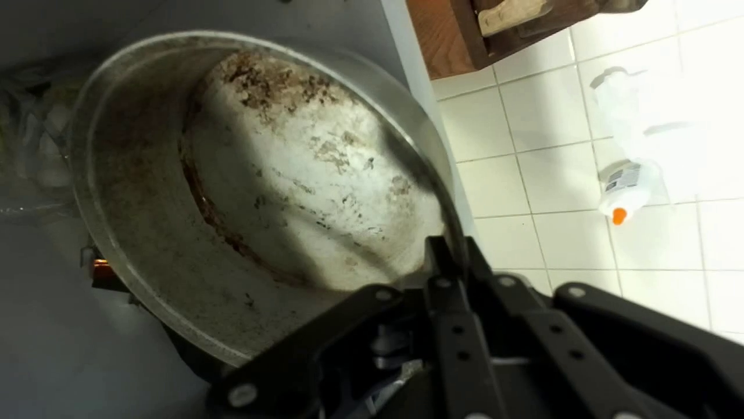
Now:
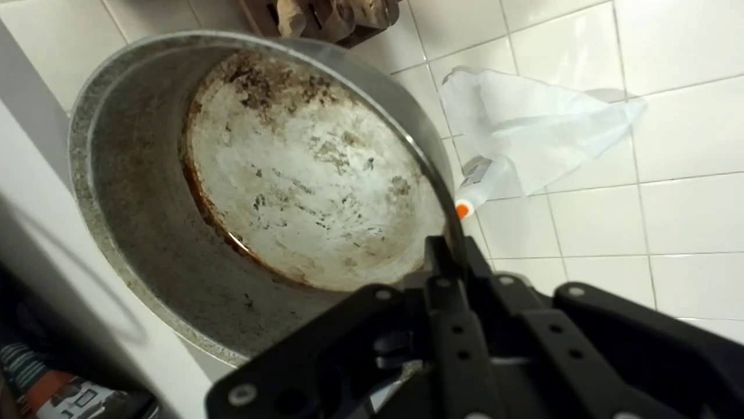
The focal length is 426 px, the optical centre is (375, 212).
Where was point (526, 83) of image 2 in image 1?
[691, 85]
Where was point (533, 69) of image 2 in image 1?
[700, 71]
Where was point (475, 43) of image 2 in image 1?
[636, 44]
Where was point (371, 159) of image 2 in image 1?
moved
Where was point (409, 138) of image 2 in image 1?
moved
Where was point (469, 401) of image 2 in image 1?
on the gripper
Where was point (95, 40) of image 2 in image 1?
hidden
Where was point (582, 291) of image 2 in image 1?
on the gripper
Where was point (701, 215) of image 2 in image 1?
out of view
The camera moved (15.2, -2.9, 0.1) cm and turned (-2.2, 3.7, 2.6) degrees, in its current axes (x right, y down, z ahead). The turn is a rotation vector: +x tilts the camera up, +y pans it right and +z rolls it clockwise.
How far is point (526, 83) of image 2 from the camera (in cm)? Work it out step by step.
In image 1: (691, 85)
Lens distortion: small
Corrected for the turn = (691, 85) rotated by (2.2, -3.7, -2.6) degrees = (648, 60)
Parallax in x = 648 - 526 = 122 px
Pixels from centre = 648 - 375 = 273 px
Depth = (focal length · move right - pixels from centre · move ahead) / parallax = (426 · 15.2 - 273 · 0.1) / 122 = (6475.2 - 27.3) / 122 = 6447.9 / 122 = 52.9 cm
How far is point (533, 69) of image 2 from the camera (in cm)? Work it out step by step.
In image 1: (700, 71)
Lens distortion: small
Corrected for the turn = (700, 71) rotated by (2.2, -3.7, -2.6) degrees = (656, 46)
Parallax in x = 656 - 533 = 123 px
Pixels from centre = 656 - 375 = 281 px
Depth = (focal length · move right - pixels from centre · move ahead) / parallax = (426 · 15.2 - 281 · 0.1) / 123 = (6475.2 - 28.1) / 123 = 6447.1 / 123 = 52.4 cm
